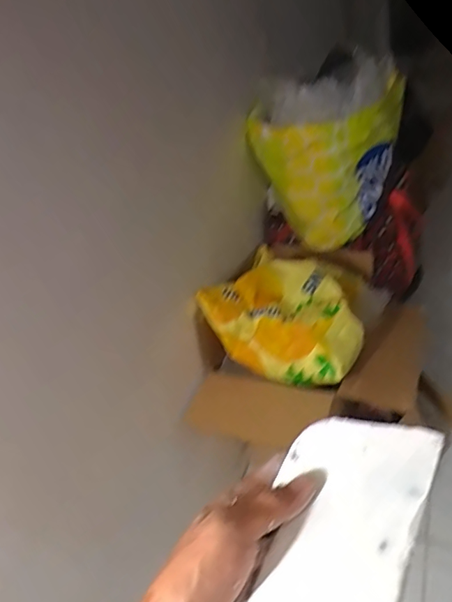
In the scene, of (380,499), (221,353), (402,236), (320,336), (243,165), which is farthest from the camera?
(243,165)

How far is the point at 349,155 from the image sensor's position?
4.237ft

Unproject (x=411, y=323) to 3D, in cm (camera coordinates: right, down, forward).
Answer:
(48.0, 5.8, 127.1)

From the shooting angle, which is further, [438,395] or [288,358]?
[438,395]

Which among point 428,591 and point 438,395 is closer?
point 428,591

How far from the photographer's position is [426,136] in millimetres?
1995

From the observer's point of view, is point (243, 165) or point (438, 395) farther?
point (243, 165)

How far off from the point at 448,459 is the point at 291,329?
2.187ft

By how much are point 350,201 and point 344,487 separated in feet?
3.81

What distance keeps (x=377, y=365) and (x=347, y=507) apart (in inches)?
36.55

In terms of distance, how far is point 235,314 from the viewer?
115.7cm

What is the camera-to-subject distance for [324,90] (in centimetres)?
130.5

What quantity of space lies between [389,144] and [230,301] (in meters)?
0.65

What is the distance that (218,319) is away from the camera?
114.8 cm

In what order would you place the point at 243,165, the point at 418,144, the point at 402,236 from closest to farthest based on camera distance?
the point at 402,236, the point at 243,165, the point at 418,144

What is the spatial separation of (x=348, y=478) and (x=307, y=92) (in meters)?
1.22

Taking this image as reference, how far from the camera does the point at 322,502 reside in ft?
0.96

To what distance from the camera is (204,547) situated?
0.26 meters

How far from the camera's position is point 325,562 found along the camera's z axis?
26.6 cm

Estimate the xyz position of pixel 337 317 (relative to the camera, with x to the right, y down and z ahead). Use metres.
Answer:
(0.252, 0.038, 1.107)

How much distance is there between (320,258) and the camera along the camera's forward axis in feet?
4.37

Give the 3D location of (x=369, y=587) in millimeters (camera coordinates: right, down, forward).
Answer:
(71, 142, 245)

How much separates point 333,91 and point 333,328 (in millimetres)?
653
